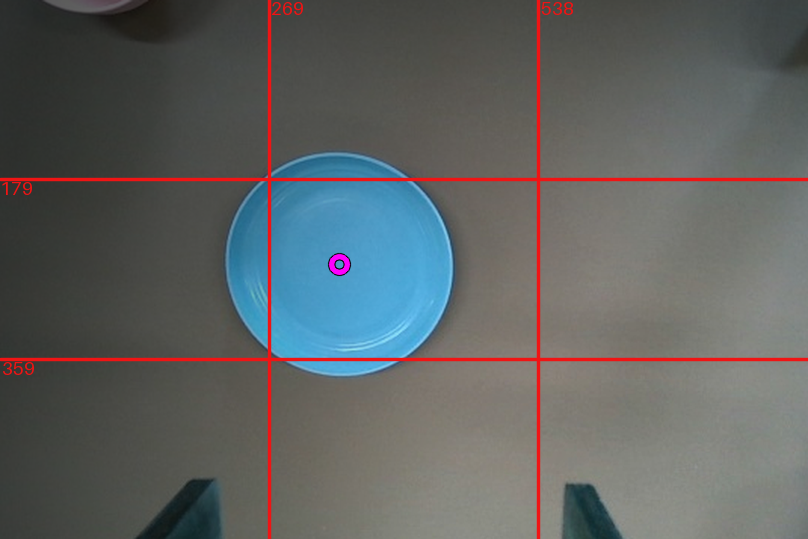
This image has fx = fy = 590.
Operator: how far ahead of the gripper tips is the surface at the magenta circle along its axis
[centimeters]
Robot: 37.8 cm
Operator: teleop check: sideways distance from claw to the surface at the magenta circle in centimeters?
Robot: Left: 7.4 cm
